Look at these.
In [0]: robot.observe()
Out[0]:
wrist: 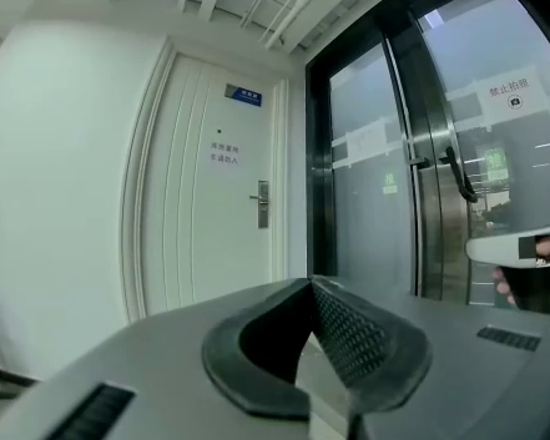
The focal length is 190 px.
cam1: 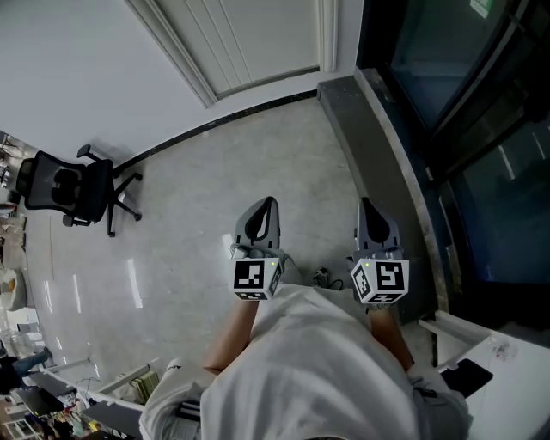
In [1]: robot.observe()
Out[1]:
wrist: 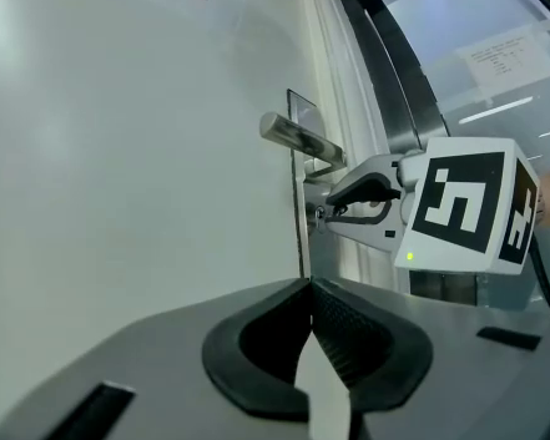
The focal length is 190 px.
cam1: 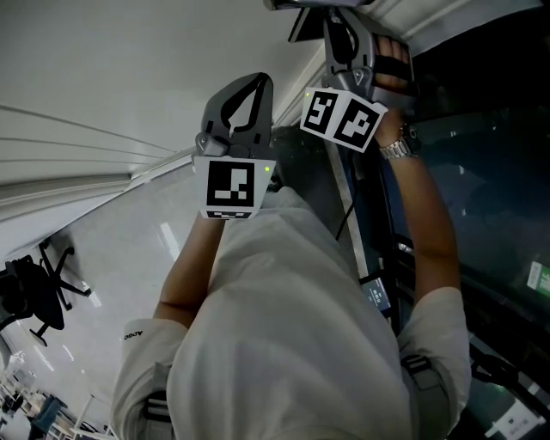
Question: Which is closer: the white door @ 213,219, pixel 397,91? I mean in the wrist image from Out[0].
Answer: Pixel 397,91 is nearer the lens.

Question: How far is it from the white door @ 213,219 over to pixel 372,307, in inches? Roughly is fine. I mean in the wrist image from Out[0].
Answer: Somewhere around 47 in.

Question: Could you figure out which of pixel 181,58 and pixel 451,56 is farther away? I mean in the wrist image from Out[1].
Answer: Pixel 451,56 is further.

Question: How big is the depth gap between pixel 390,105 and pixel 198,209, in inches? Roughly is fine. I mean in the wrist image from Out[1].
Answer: Just about 12 in.

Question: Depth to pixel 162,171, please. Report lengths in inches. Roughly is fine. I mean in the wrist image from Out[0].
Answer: That's 41 in.

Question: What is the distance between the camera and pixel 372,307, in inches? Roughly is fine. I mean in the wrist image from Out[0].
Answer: The depth is 3 in.

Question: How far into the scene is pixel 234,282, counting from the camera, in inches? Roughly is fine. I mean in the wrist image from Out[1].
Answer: It's roughly 7 in from the lens.

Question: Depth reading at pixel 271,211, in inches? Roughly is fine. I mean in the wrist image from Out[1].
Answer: Approximately 8 in.

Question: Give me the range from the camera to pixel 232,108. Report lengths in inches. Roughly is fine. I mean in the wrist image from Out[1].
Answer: I'd say 7 in.

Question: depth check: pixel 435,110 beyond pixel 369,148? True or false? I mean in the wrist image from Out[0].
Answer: false

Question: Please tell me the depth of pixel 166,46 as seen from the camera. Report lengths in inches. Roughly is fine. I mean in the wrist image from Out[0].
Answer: Depth: 35 in.

